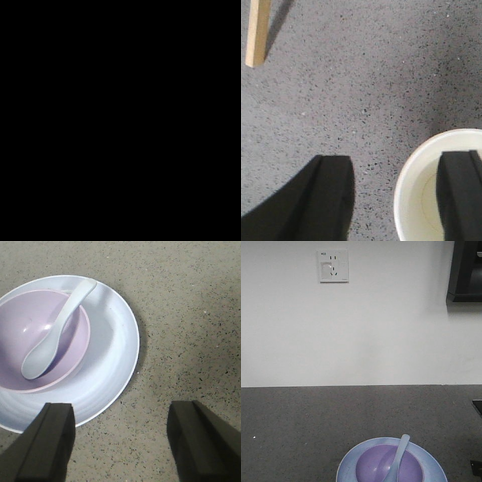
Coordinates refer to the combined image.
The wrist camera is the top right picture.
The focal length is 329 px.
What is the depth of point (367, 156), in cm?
32.5
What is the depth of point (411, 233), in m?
0.195
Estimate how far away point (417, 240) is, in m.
0.193
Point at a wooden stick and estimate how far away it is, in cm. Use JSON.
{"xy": [260, 4], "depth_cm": 34.5}
